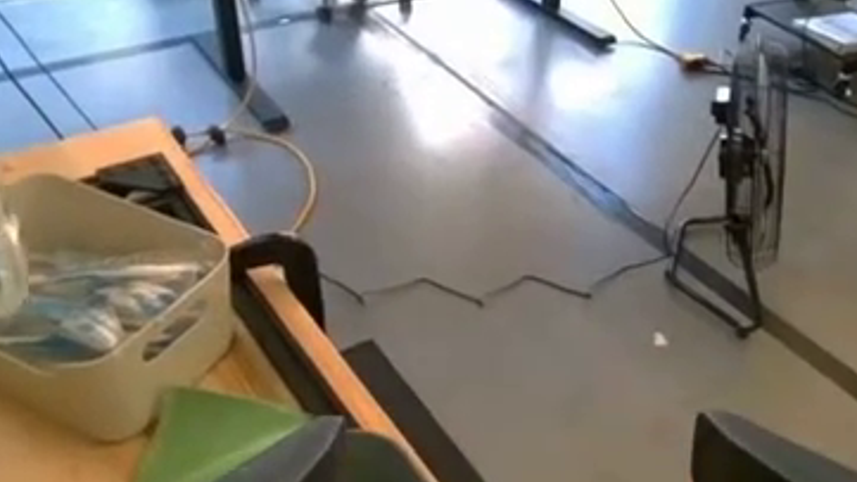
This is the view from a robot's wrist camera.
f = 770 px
Question: the white bin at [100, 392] less than 30cm from the end effector fingertips
Answer: no

Question: Is the green cloth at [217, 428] within a radius of 100cm around the gripper fingertips?
Answer: yes

